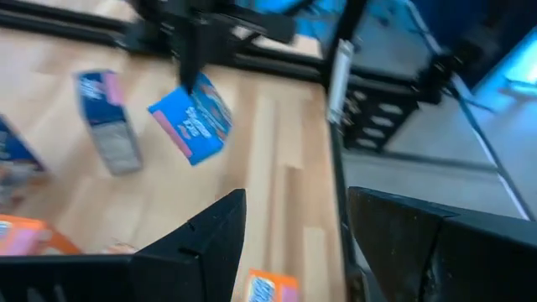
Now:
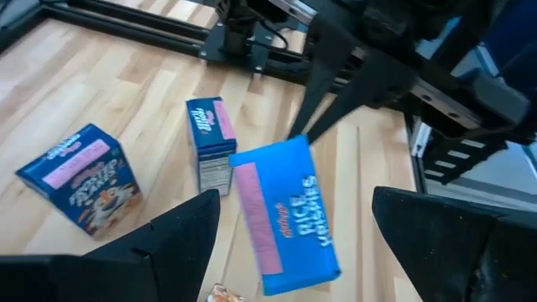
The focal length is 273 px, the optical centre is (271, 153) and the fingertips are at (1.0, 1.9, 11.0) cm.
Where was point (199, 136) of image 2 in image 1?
[89, 104]
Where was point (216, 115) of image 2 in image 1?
[107, 85]
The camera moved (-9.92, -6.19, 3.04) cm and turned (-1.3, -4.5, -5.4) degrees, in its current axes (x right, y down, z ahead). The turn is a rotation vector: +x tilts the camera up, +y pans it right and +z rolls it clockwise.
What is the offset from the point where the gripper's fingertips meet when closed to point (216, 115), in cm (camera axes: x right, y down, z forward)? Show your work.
In image 1: (107, 85)
Lens distortion: small
Without the rotation = (107, 85) rotated by (1.3, 4.5, 5.4) degrees = (141, 68)
Disparity in x = 141 - 216 = -75 px
Pixels from centre = 141 - 271 = -130 px
Depth = (focal length · move right - pixels from centre · move ahead) / disparity = (273 · (-9.92) - (-130) · 3.04) / (-75) = (-2708.16 - (-395.2)) / (-75) = -2312.96 / (-75) = 30.8 cm
Right of the camera = (x - centre x) · depth / focal length = (216 - 271) · 30.8 / 273 = -6.2 cm
Down from the camera = (y - centre y) · depth / focal length = (115 - 153) · 30.8 / 273 = -4.3 cm
From the fingertips = (right, down, depth) - fingertips = (-6.2, -4.3, 30.8) - (1.0, 1.9, 11.0) = (-7.2, -6.2, 19.8) cm
Is that point where the fingertips would close? no
